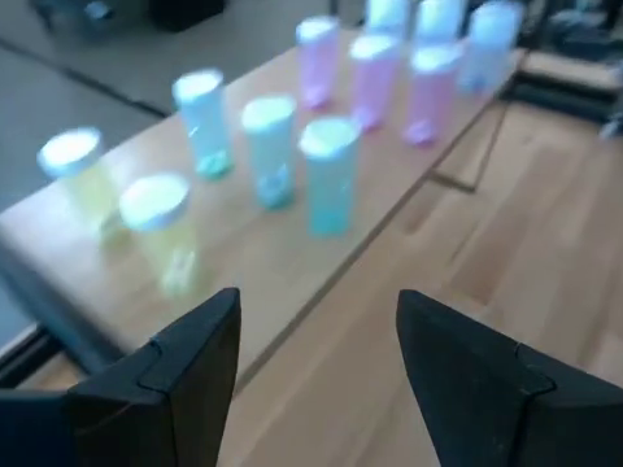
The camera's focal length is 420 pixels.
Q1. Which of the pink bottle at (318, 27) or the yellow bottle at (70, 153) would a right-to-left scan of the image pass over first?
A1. the pink bottle

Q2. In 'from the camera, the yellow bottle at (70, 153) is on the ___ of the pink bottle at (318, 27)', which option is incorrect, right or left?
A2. right

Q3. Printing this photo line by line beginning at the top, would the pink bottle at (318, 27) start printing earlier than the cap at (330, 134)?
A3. yes

